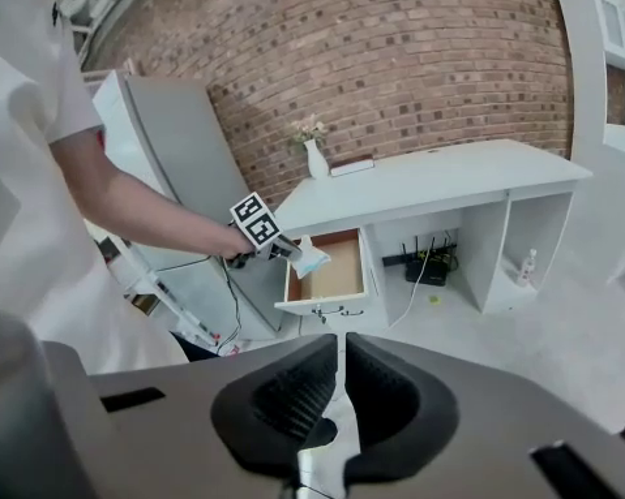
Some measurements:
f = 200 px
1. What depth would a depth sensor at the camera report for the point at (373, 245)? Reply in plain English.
That's 97.3 centimeters.
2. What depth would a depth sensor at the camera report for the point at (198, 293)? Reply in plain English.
That's 111.8 centimeters.
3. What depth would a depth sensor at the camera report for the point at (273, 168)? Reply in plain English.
That's 124.1 centimeters.
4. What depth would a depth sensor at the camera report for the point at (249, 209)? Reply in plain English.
That's 38.7 centimeters.
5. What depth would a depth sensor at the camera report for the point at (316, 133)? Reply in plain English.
That's 97.1 centimeters.
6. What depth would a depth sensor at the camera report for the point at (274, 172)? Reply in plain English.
That's 125.8 centimeters.
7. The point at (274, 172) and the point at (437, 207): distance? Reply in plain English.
~103.5 centimeters
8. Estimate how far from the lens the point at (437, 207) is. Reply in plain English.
It's about 54.9 centimeters away.
